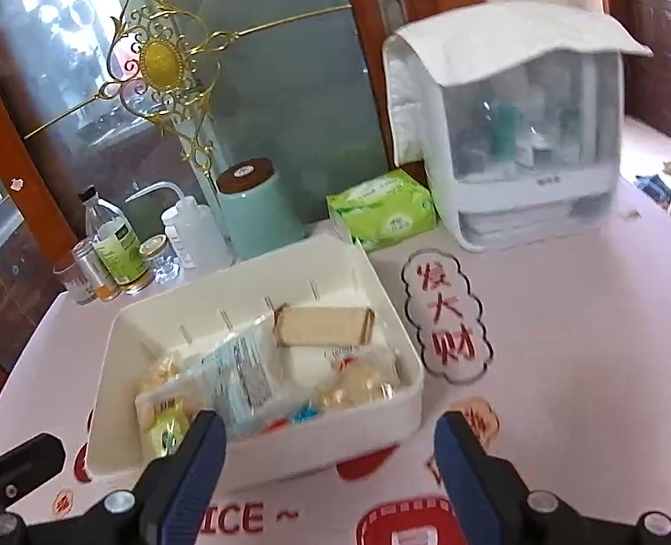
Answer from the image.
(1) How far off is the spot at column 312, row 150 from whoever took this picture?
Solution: roughly 65.9cm
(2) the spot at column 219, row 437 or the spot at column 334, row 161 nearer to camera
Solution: the spot at column 219, row 437
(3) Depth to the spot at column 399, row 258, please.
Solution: roughly 56.0cm
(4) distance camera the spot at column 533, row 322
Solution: roughly 42.2cm
